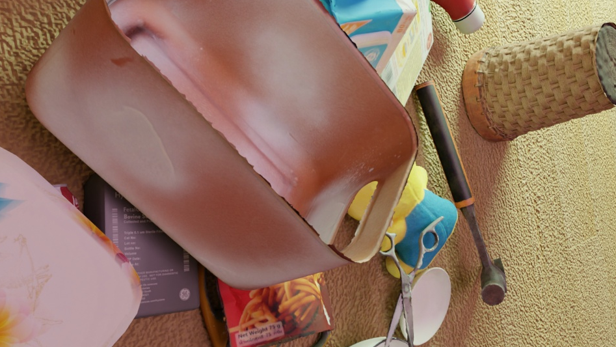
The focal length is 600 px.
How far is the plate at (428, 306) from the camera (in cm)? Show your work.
Edge pixels: (442, 268), (414, 344)
Real span across the view ≈ 10.6 cm
Span in the image = sqrt((442 - 414)^2 + (344 - 268)^2) = 81 px
Distance from the camera = focal length * real span / span in the image = 600 * 10.6 / 81 = 78.5 cm
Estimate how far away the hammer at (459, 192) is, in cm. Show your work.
Edge pixels: (428, 81), (499, 303)
Real span across the view ≈ 33.0 cm
Span in the image = sqrt((499 - 428)^2 + (303 - 81)^2) = 233 px
Distance from the camera = focal length * real span / span in the image = 600 * 33.0 / 233 = 85.0 cm
